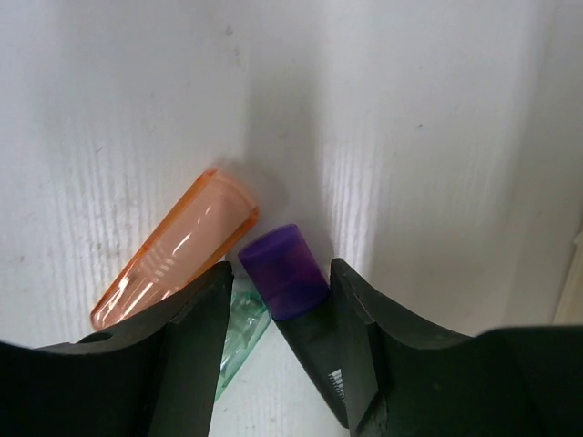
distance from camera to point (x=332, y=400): 14.4cm
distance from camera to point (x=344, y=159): 14.1cm
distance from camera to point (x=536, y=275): 16.7cm
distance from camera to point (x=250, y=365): 16.8cm
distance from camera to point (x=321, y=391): 14.4cm
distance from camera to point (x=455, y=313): 17.0cm
